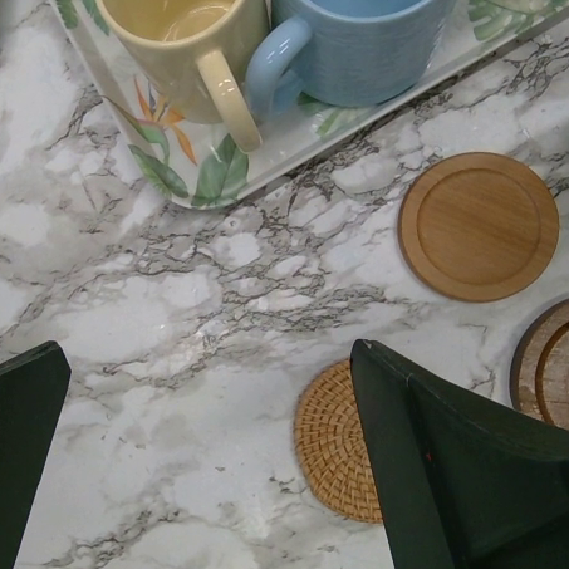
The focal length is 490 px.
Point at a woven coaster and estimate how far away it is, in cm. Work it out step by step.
Location: (329, 440)
Edges: (316, 377), (345, 516)
Size in pixels = sqrt((345 - 316)^2 + (516 - 377)^2) = 142 px
Actual size: about 8.4 cm
Distance = focal length * actual size / size in pixels = 490 * 8.4 / 142 = 29.0 cm
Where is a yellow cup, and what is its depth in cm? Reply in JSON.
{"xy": [200, 67], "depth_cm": 23.9}
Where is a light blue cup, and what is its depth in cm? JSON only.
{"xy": [351, 44], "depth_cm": 24.1}
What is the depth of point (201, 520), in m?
0.310
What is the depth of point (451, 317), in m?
0.295
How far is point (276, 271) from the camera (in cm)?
31.3
